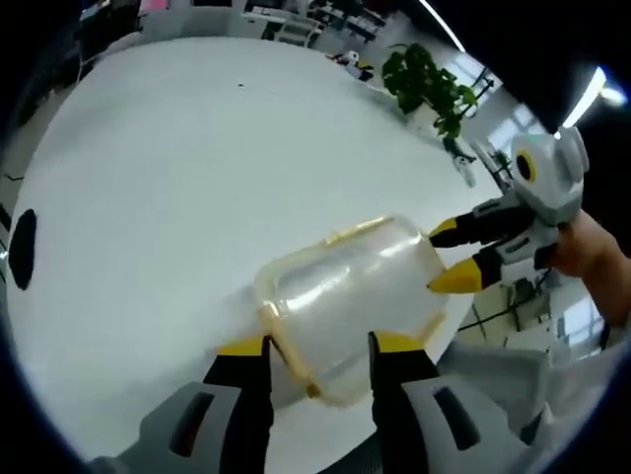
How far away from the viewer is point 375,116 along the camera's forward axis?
1.672 feet

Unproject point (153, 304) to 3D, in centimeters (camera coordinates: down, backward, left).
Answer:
(5.7, -13.0, 14.4)

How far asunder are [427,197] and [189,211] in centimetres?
43.3

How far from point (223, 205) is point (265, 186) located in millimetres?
58

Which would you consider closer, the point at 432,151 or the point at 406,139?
the point at 406,139

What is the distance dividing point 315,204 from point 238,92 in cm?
28.9

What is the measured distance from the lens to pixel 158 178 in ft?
0.58

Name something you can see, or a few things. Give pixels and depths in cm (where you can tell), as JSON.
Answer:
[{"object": "white table", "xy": [177, 168], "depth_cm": 19.5}, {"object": "clear plastic food container", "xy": [345, 291]}, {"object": "potted plant", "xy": [424, 84], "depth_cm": 45.6}]

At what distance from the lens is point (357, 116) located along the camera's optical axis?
45.4 cm

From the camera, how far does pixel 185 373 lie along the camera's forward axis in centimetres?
11.7

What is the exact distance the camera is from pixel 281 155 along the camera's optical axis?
272mm

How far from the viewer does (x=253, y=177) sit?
236 mm

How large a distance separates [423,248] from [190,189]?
0.25 m

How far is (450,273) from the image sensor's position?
151 millimetres

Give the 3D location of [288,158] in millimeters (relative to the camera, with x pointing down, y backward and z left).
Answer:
(-110, -275, 45)

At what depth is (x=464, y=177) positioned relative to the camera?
65.3 cm

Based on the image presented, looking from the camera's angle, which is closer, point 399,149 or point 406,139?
point 399,149

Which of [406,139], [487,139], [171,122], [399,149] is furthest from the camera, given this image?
[487,139]
